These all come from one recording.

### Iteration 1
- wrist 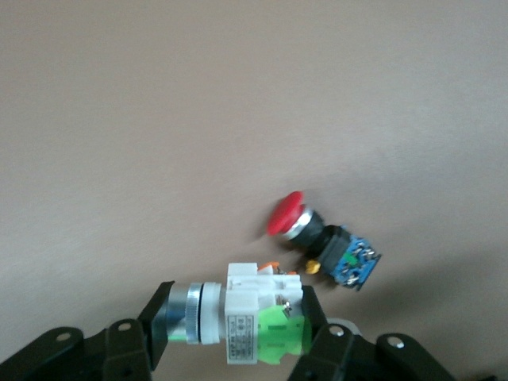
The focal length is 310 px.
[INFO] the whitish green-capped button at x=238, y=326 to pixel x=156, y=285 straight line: 11.9 centimetres

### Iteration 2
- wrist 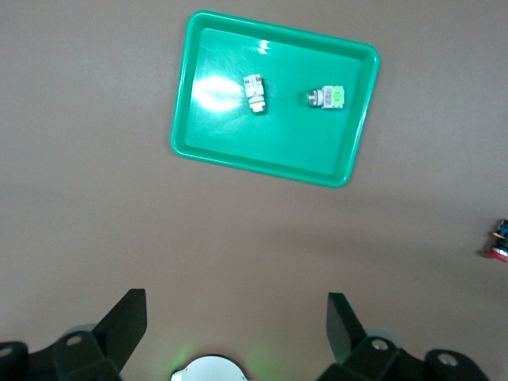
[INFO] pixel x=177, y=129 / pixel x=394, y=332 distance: 61.1 centimetres
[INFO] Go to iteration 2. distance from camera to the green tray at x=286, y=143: 58.0 centimetres
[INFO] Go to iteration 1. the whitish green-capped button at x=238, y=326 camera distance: 12.9 centimetres
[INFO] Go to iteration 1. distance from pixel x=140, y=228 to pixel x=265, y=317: 13.8 centimetres
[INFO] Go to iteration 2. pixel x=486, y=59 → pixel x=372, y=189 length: 29.9 centimetres
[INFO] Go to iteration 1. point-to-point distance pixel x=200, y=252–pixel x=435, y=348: 20.2 centimetres
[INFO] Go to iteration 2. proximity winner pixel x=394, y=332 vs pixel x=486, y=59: pixel x=486, y=59
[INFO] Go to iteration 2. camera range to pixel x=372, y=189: 59.2 centimetres
